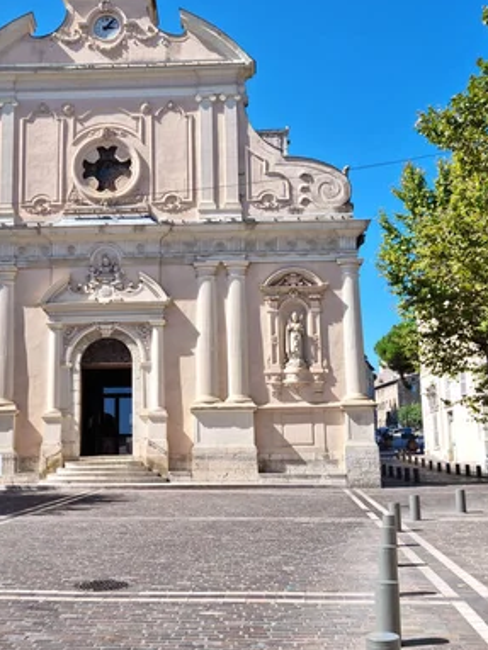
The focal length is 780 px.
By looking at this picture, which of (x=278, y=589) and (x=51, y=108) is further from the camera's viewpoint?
(x=51, y=108)

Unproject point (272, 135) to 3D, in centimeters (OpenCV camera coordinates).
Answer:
(131, -870, 3608)

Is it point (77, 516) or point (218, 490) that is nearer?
point (77, 516)

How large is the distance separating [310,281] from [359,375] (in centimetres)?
369

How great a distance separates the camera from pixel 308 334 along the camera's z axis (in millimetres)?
27158

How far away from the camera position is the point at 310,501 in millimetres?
20432

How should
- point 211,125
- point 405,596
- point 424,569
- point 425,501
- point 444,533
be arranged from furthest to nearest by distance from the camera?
point 211,125 → point 425,501 → point 444,533 → point 424,569 → point 405,596

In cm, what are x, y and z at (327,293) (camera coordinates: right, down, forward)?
(291, -110, 2755)

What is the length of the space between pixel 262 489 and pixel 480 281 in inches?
362

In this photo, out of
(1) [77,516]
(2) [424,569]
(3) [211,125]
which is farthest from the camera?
(3) [211,125]

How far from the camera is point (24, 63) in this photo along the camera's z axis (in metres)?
28.9

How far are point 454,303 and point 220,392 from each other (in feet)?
27.2

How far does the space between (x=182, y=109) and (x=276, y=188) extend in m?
4.62

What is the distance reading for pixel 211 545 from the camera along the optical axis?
12.0 m

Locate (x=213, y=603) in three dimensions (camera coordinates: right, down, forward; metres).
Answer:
(-0.31, 2.83, 7.86)

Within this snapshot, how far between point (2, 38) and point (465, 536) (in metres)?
24.8

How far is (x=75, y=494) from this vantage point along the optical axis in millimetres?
22743

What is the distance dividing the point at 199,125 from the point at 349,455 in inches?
513

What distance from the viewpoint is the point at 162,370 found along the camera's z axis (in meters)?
26.8

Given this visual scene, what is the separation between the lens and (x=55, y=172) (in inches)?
1121

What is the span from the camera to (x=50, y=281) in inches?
1083

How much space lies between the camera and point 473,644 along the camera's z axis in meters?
6.43

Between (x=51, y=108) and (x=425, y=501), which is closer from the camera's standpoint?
(x=425, y=501)
